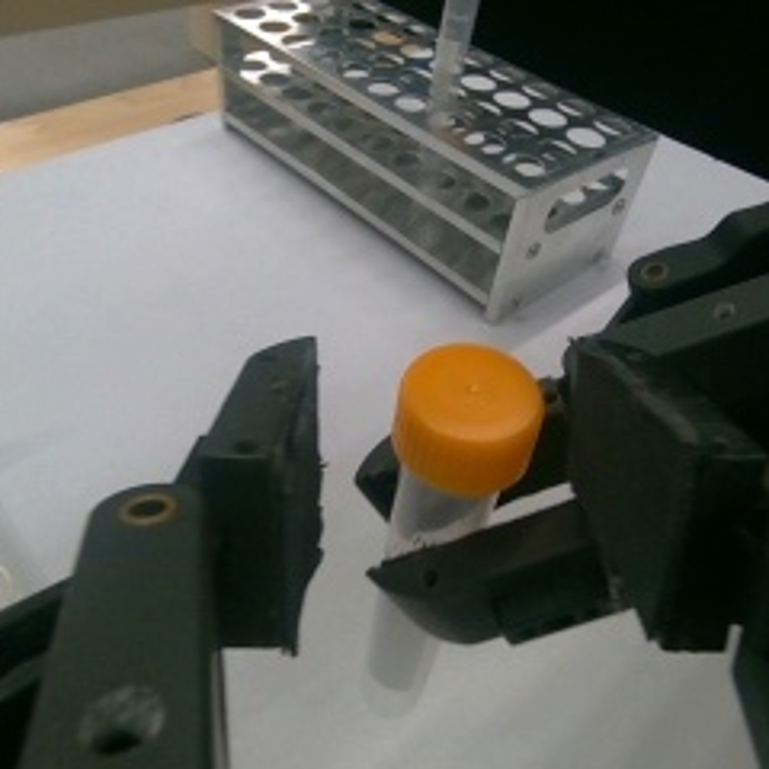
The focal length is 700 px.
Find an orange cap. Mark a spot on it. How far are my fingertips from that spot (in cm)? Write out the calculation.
Where the fingertips would meet: pixel (436, 396), depth ≈ 11.2 cm
Orange cap: pixel (472, 405), depth ≈ 9.9 cm
Forward = object depth − fingertip depth = 9.9 − 11.2 = -1.3 cm
Right of the fingertips ≈ 0.4 cm
Down from the fingertips ≈ 0.1 cm
Total distance = √(forward² + right² + down²) = √((-1.3)² + 0.4² + 0.1²) = 1.4 cm
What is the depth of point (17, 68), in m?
2.009
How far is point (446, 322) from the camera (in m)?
0.339
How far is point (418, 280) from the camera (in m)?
0.360
